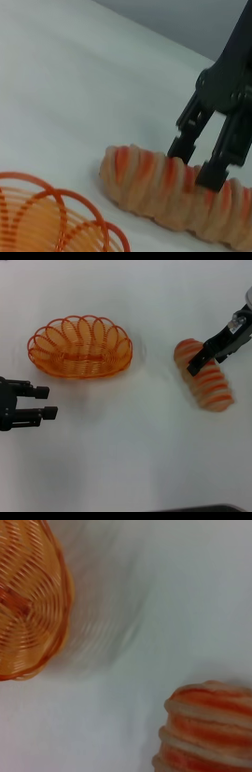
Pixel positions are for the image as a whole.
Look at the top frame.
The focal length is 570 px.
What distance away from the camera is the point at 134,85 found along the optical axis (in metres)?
0.620

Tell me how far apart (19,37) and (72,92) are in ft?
0.358

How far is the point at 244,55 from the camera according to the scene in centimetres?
37.3

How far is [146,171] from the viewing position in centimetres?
39.6

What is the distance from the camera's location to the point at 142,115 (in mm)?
560

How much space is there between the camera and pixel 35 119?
474 millimetres

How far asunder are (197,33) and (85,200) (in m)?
0.560

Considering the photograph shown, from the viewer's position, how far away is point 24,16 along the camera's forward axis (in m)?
0.674

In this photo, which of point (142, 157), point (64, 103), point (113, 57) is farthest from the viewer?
point (113, 57)

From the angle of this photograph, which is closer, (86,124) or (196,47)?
(86,124)

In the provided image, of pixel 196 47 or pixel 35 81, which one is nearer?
pixel 35 81

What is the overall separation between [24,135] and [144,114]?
155 mm

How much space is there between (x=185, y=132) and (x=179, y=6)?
1.404 feet

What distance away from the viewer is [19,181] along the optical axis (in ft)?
1.287

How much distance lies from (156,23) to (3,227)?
23.03 inches

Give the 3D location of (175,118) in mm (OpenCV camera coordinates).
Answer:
(51, -8, 583)

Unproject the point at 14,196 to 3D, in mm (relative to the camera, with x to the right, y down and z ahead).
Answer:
(-60, 38, 309)

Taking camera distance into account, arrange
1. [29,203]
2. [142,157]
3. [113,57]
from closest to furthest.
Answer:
[29,203], [142,157], [113,57]

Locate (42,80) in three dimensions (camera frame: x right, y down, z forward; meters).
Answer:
(-0.079, -0.043, 0.544)

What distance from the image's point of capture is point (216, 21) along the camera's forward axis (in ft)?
2.697

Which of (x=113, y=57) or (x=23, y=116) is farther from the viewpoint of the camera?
(x=113, y=57)

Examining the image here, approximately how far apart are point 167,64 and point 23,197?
0.435m

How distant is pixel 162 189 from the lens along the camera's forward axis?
392 millimetres
